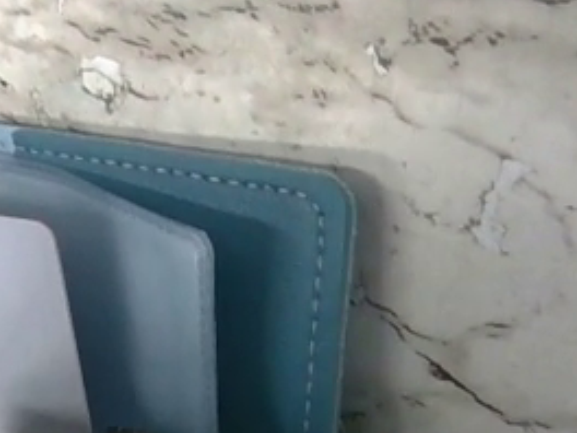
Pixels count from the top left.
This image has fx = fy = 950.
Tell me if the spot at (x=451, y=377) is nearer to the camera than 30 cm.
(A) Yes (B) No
A
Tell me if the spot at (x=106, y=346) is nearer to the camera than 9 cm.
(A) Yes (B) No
B
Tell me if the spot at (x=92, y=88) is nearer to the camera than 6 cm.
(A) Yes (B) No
B
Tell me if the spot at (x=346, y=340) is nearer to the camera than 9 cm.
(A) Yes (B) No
B
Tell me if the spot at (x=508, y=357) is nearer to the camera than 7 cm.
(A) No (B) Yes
A
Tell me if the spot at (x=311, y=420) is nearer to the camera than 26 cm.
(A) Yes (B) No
A
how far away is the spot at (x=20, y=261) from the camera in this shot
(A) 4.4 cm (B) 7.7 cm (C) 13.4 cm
C
